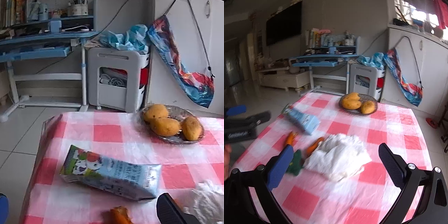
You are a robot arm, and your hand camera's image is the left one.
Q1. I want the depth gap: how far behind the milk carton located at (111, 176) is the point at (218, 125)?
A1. approximately 9.2 inches

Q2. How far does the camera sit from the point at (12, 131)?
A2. approximately 42.4 inches

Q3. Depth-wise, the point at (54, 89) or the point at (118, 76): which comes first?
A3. the point at (118, 76)

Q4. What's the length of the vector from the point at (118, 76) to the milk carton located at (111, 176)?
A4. approximately 41.2 inches

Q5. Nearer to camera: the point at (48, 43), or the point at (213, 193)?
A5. the point at (213, 193)

